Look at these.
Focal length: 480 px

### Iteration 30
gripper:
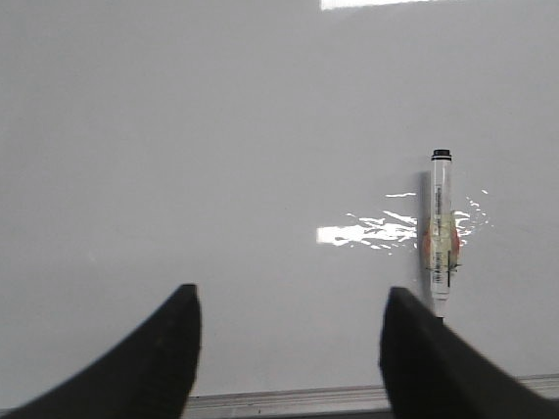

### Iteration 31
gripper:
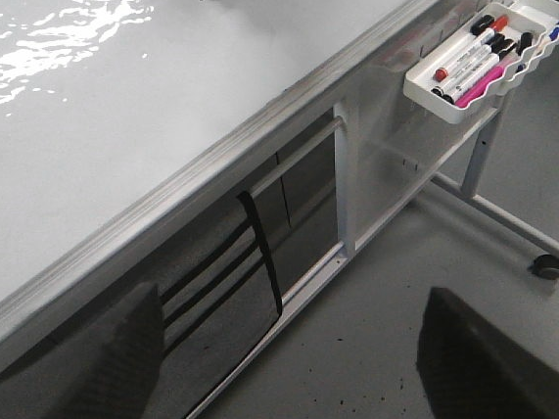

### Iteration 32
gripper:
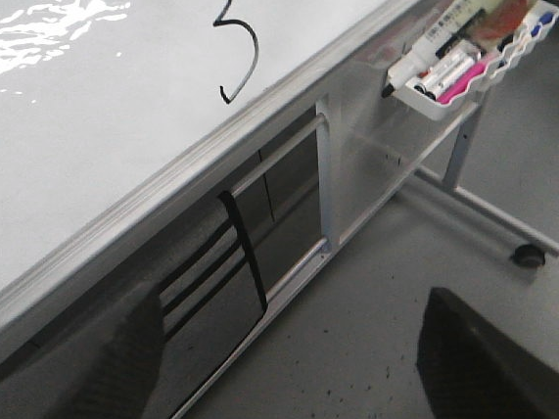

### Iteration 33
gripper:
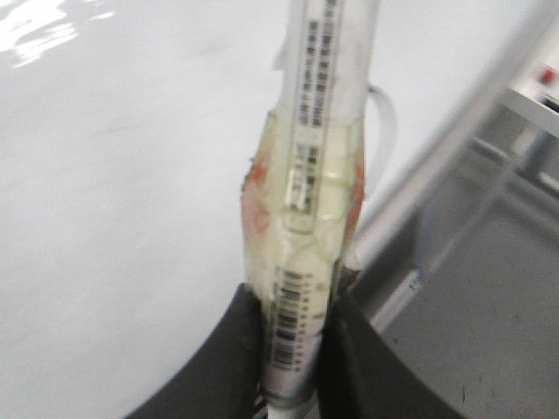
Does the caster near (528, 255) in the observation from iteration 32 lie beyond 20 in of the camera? yes
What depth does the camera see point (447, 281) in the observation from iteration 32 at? 45.2 in
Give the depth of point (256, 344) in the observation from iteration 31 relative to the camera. 26.4 in
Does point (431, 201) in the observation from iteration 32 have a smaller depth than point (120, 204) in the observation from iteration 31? no
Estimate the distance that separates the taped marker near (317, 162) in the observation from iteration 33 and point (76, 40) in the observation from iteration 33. 5.1 in
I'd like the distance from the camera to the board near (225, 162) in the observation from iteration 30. 15.9 in
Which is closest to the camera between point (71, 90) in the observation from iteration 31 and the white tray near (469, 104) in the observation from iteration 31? point (71, 90) in the observation from iteration 31
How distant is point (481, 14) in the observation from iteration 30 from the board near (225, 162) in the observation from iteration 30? 10.1 in
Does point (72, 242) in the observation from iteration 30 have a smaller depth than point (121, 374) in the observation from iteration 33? no
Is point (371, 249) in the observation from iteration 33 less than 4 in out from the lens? no
